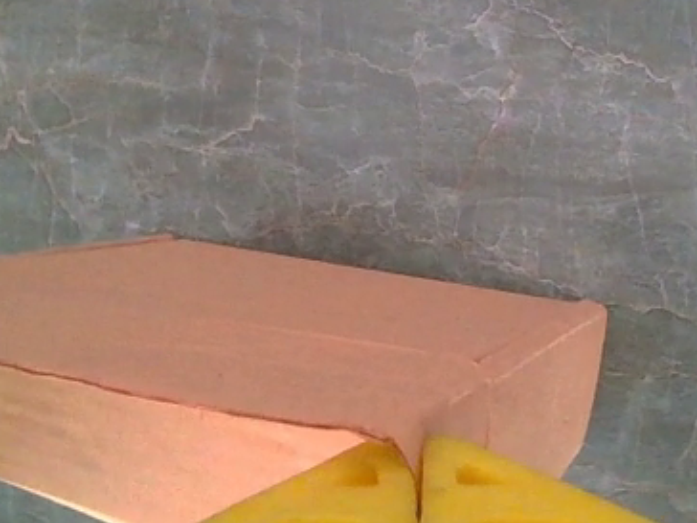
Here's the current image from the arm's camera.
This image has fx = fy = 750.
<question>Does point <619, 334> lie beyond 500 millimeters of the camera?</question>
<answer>nope</answer>
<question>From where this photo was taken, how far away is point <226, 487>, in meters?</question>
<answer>Its depth is about 0.121 meters.</answer>
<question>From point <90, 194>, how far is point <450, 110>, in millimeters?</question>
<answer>About 140 millimeters apart.</answer>
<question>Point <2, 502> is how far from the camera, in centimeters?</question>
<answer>The depth is 30.4 centimeters.</answer>
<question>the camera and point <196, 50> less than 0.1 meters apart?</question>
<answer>nope</answer>
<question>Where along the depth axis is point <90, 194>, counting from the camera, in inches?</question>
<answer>The depth is 11.3 inches.</answer>
